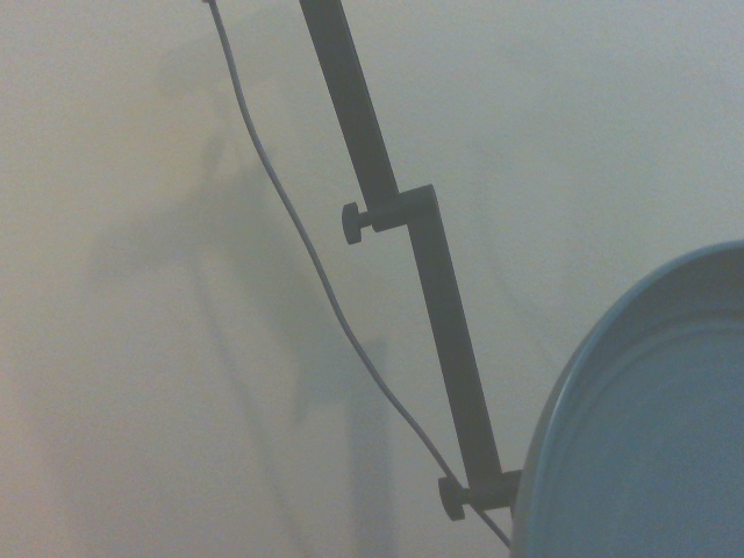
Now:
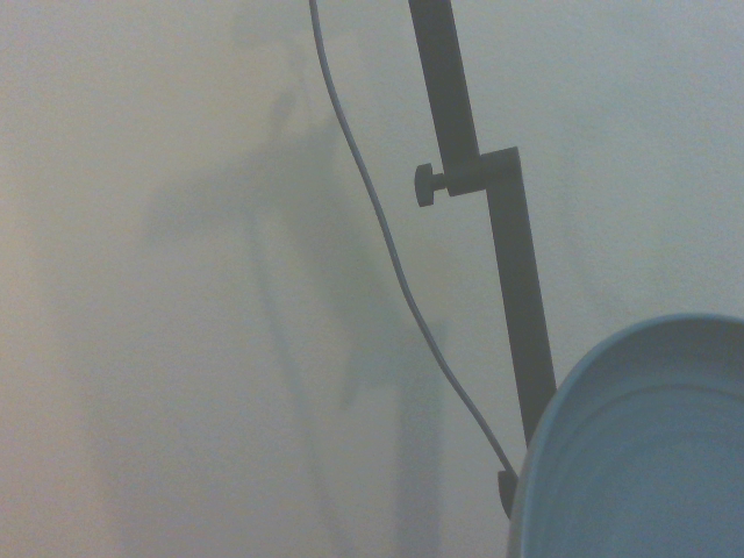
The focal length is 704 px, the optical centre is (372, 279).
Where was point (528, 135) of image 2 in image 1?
[442, 164]
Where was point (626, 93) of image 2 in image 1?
[526, 122]
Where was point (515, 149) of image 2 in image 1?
[430, 186]
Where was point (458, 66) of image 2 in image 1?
[371, 116]
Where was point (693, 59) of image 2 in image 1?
[582, 88]
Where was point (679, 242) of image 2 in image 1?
[584, 251]
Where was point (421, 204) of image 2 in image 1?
[350, 240]
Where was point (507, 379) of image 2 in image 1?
[444, 386]
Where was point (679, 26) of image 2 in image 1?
[567, 58]
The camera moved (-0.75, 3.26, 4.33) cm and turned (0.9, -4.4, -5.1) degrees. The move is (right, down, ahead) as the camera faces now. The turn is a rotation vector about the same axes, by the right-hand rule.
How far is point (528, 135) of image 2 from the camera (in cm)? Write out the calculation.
In image 1: (442, 164)
Lens distortion: small
Without the rotation = (442, 164) rotated by (-0.9, 4.4, 5.1) degrees = (506, 183)
Shift in y = 183 - 135 = 48 px
Pixels from centre = 183 - 279 = -96 px
Depth = (focal length * move down - pixels from centre * move ahead) / shift = (704 * 3.26 - (-96) * 4.33) / 48 = (2295.04 - (-415.68)) / 48 = 2710.72 / 48 = 56.5 cm
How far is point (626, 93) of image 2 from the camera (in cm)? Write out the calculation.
In image 1: (526, 122)
Lens distortion: small
Without the rotation = (526, 122) rotated by (-0.9, 4.4, 5.1) degrees = (596, 147)
Shift in y = 147 - 93 = 54 px
Pixels from centre = 147 - 279 = -132 px
Depth = (focal length * move down - pixels from centre * move ahead) / shift = (704 * 3.26 - (-132) * 4.33) / 54 = (2295.04 - (-571.56)) / 54 = 2866.6 / 54 = 53.1 cm
